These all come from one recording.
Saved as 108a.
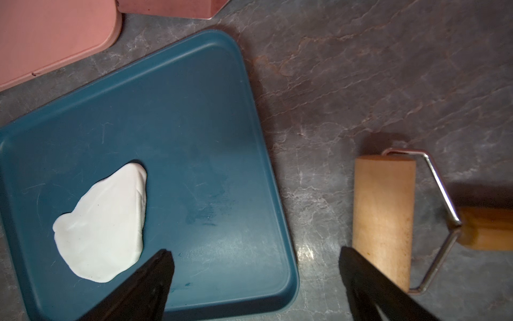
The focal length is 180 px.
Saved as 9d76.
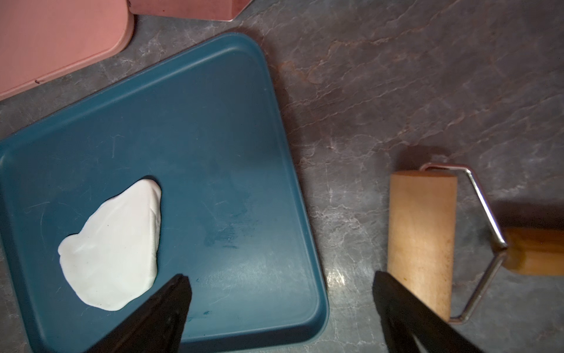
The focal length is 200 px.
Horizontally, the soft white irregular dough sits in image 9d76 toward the left.
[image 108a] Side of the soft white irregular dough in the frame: left.
